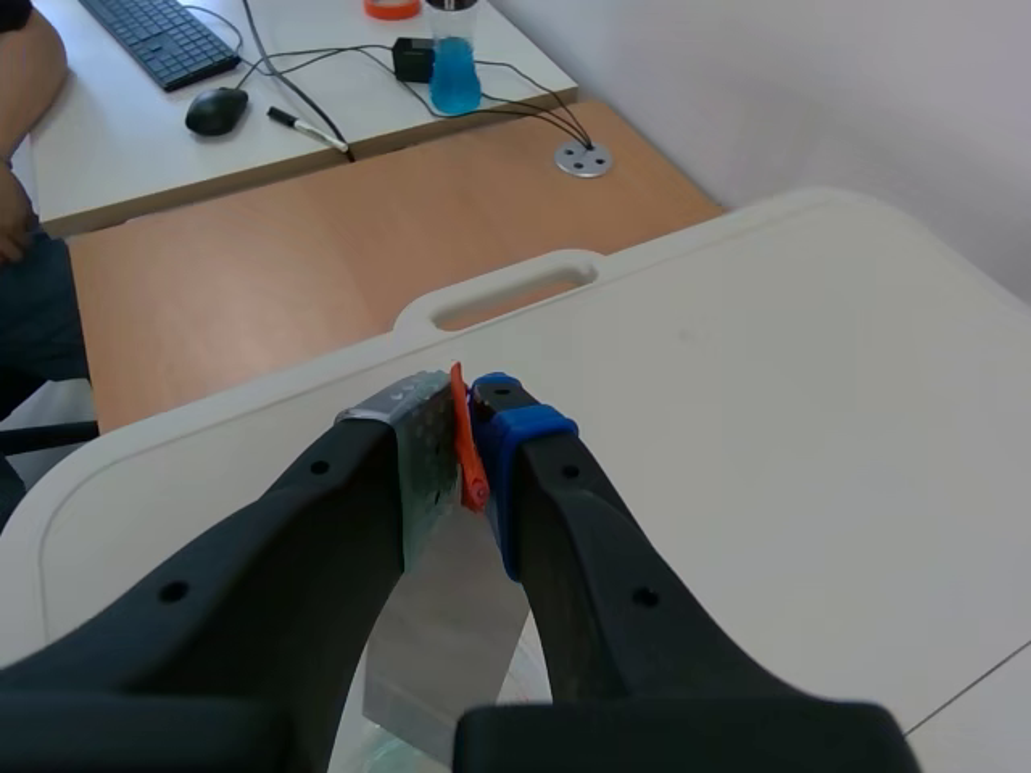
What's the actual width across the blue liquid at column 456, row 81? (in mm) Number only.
55
